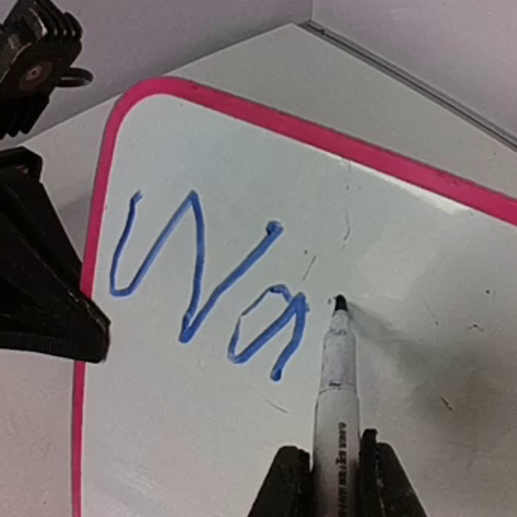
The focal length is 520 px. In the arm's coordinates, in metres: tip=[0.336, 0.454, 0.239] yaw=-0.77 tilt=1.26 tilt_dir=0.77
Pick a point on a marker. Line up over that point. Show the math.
Marker: at (331, 396)
Spot straight below the gripper: (343, 464)
Offset right in the picture ≈ -0.003 m
Offset up in the picture ≈ 0.017 m
Picture right, in the arm's axes = (cos(yaw), sin(yaw)) = (cos(-0.77), sin(-0.77)) = (0.718, -0.696)
Picture up, in the arm's axes = (-sin(yaw), cos(yaw)) = (0.696, 0.718)
Move = offset right · picture right + offset up · picture up = -0.003 · (0.718, -0.696) + 0.017 · (0.696, 0.718) = (0.010, 0.014) m
Goal = tip + move = (0.336, 0.454) + (0.010, 0.014) = (0.346, 0.468) m
Distance to move = √(0.010² + 0.014²) = 0.017 m
Already lined up (within 0.02 m)? 0.017 < 0.02, so yes
